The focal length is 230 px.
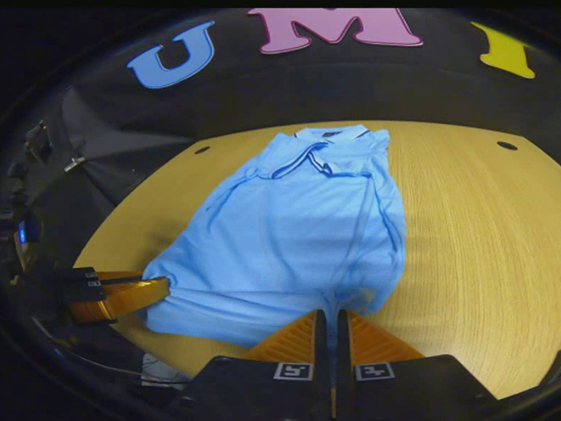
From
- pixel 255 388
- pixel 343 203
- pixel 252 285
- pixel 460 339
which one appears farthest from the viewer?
pixel 343 203

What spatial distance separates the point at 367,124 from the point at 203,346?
0.665 m

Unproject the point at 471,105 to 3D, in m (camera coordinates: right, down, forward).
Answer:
(0.488, -0.364, 0.414)

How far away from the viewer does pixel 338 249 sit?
23.8 centimetres

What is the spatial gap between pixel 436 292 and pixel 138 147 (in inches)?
45.43

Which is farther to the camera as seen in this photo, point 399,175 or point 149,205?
point 149,205

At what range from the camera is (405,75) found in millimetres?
431

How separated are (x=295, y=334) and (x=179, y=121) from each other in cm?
95.0

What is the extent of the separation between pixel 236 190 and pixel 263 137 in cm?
32.4

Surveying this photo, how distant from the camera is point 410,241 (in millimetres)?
222

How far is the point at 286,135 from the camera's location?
0.640 m

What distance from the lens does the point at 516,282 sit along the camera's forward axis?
0.127m

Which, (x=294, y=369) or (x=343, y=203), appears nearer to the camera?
(x=294, y=369)

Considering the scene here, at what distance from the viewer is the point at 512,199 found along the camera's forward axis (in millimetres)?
214

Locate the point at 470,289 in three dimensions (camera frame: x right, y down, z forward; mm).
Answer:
(173, 78, 148)

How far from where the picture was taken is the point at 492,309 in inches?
4.79

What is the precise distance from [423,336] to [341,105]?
651 mm

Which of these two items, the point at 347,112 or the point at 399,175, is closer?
the point at 399,175

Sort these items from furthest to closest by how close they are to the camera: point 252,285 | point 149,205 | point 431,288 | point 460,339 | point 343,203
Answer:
point 149,205, point 343,203, point 252,285, point 431,288, point 460,339

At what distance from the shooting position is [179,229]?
382 millimetres

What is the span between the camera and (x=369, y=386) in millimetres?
51

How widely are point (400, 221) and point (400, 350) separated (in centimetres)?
19.4

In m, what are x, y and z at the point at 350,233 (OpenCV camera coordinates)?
(0.080, 0.028, 0.254)
